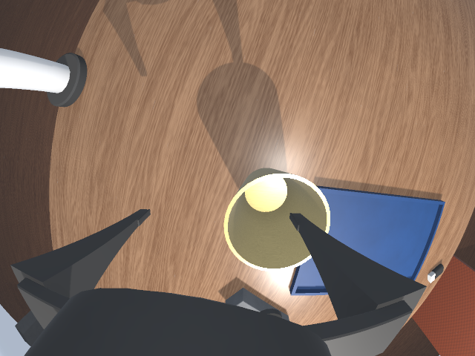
Query: What is the distance between the camera and the plug at [435, 273]?
a. 418 mm
b. 270 mm
Result: b
Query: How far away from the viewer does the cup at [270, 222] sit?
a. 480 mm
b. 1963 mm
c. 970 mm
d. 237 mm
Result: d
Query: Which of the two, the spot at pixel [121, 56] or the tray at [375, 232], is further from the camera?
a. the tray at [375, 232]
b. the spot at pixel [121, 56]
Result: a
Query: In terms of distance to the camera, which is greater: the spot at pixel [391, 58] or the spot at pixel [82, 175]?
a. the spot at pixel [82, 175]
b. the spot at pixel [391, 58]
Result: a
Query: Distance between the tray at [375, 232] and the cup at [270, 222] please
a. 109 mm
b. 182 mm
Result: b
Query: Which of these is closer to the viewer: the spot at pixel [272, 261] or the spot at pixel [93, 30]?
a. the spot at pixel [93, 30]
b. the spot at pixel [272, 261]
Result: b
Query: Depth reading at the spot at pixel [417, 61]?
a. 208 mm
b. 119 mm
Result: a
